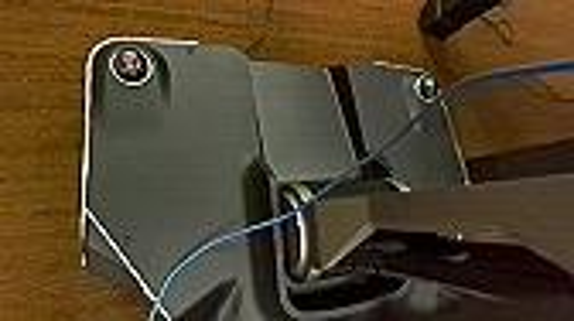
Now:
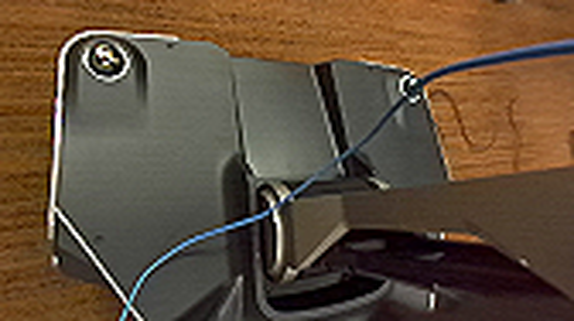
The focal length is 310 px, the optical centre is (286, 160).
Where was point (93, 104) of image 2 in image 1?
[120, 109]
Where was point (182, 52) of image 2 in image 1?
[203, 58]
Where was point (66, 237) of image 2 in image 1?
[97, 237]
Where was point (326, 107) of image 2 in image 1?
[343, 111]
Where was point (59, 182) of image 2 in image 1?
[89, 185]
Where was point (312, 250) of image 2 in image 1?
[337, 251]
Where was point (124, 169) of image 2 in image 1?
[150, 171]
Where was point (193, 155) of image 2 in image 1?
[215, 158]
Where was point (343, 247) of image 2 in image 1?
[366, 248]
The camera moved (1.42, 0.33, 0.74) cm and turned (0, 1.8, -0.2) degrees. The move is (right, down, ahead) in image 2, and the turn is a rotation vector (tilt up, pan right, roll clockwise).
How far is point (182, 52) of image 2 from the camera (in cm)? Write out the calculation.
Same point in image 1: (203, 58)
Lens distortion: small
With the camera's turn undone = (203, 58) rotated by (0, -1.8, 0.2) degrees = (193, 57)
Parallax in x = 193 - 182 = 11 px
Pixels from centre = 193 - 286 = -93 px
Depth = (focal length * move right - pixels from centre * move ahead) / parallax = (310 * 1.42 - (-93) * 0.74) / 11 = (440.2 - (-68.82)) / 11 = 509.02 / 11 = 46.3 cm
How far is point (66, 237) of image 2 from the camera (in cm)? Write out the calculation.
Same point in image 1: (97, 237)
Lens distortion: small
With the camera's turn undone = (97, 237) rotated by (0, -1.8, 0.2) degrees = (83, 238)
Parallax in x = 83 - 66 = 17 px
Pixels from centre = 83 - 286 = -203 px
Depth = (focal length * move right - pixels from centre * move ahead) / parallax = (310 * 1.42 - (-203) * 0.74) / 17 = (440.2 - (-150.22)) / 17 = 590.42 / 17 = 34.7 cm
